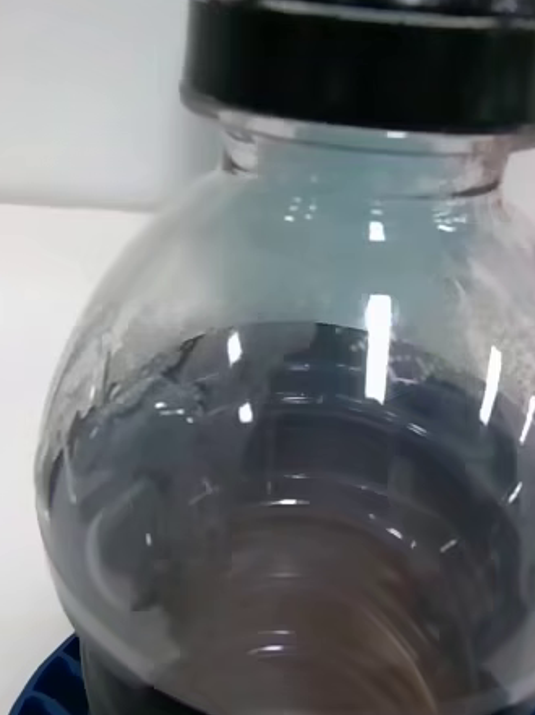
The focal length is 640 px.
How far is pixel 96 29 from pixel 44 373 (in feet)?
0.739

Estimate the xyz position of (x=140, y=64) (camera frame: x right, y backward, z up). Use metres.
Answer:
(-0.078, -0.414, 0.181)

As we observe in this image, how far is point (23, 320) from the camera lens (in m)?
0.346

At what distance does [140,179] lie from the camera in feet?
1.490

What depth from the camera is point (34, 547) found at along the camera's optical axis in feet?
0.731

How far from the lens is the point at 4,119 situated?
0.431m

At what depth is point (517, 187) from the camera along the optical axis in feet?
1.496

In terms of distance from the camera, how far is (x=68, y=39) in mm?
406

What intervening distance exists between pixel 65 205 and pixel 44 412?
22.7cm

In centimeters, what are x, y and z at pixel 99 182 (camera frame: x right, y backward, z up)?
(-11.5, -45.5, 12.0)

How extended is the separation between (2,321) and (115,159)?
0.158m

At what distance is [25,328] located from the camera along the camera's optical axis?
340 mm

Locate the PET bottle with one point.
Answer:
[333,535]

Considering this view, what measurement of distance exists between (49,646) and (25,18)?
36.4 centimetres

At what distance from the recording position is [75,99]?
0.425 meters
